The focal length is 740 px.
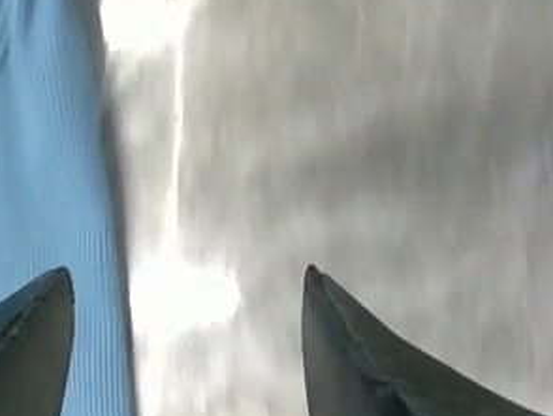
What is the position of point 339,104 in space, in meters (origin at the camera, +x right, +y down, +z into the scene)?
(0.016, -0.027, 0.196)

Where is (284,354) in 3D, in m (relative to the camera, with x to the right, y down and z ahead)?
(0.002, 0.042, 0.216)

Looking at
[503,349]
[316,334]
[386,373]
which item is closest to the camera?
[386,373]

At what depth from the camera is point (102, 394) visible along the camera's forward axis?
223 mm

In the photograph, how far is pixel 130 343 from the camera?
0.716 feet

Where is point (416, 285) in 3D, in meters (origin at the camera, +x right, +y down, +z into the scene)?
(0.038, 0.021, 0.208)

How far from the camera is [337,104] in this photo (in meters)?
0.196

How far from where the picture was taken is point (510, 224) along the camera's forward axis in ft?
0.663

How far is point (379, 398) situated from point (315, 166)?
0.120 meters

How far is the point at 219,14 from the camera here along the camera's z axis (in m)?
0.192

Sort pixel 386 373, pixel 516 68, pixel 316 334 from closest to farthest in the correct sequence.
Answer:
1. pixel 386 373
2. pixel 316 334
3. pixel 516 68

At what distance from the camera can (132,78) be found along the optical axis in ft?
0.647

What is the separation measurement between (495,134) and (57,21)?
11.9 cm

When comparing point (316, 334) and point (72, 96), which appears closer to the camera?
point (316, 334)

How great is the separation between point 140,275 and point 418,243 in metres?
0.079

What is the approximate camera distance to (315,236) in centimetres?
20.6

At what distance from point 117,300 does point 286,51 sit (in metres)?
0.086

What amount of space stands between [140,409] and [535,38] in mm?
152

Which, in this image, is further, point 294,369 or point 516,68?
point 294,369

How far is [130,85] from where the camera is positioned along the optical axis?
19.8 centimetres

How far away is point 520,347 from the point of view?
21.1cm

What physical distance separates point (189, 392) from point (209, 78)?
9.4cm

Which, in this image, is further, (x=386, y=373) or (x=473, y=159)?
(x=473, y=159)
